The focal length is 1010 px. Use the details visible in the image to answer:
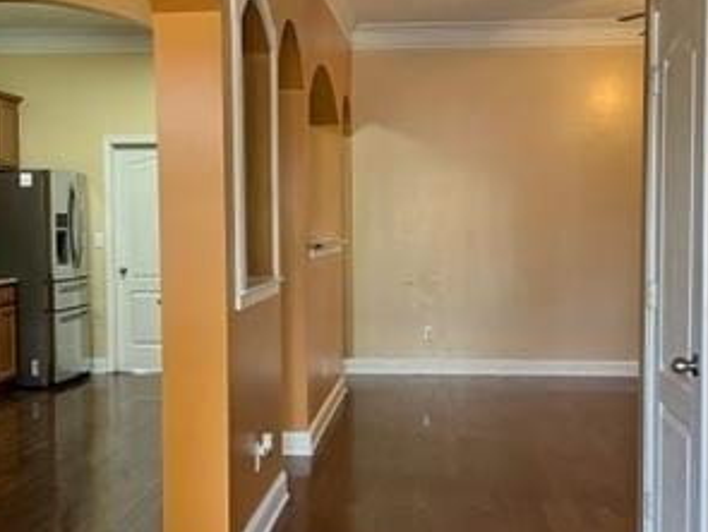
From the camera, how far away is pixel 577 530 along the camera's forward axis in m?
4.28

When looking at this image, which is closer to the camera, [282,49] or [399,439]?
[282,49]

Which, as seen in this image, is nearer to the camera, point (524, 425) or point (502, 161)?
point (524, 425)

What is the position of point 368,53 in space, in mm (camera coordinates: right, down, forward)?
(120, -1766, 8423)

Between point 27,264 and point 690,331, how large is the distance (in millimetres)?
6181

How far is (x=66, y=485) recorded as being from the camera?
16.6 ft

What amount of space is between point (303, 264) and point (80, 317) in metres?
3.58

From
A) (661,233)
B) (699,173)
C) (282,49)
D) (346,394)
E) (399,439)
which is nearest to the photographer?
(699,173)

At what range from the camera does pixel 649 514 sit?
134 inches

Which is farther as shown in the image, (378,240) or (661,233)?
(378,240)

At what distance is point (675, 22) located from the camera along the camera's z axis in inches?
121

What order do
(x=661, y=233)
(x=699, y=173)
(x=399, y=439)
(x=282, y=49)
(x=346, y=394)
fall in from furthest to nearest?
1. (x=346, y=394)
2. (x=399, y=439)
3. (x=282, y=49)
4. (x=661, y=233)
5. (x=699, y=173)

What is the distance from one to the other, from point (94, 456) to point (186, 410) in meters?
2.36

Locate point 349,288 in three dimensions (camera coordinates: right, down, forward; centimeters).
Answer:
(-4, 20, 847)

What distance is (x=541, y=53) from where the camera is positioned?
8272mm

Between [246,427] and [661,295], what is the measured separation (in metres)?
1.66

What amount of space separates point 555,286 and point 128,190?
148 inches

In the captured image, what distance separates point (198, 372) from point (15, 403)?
14.3 ft

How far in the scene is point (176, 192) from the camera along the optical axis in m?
3.49

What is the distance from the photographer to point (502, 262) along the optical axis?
840cm

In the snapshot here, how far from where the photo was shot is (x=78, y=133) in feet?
28.5

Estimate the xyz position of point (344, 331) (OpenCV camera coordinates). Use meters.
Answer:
(-0.08, 0.55, 8.33)

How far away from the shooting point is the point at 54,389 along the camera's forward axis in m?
7.98
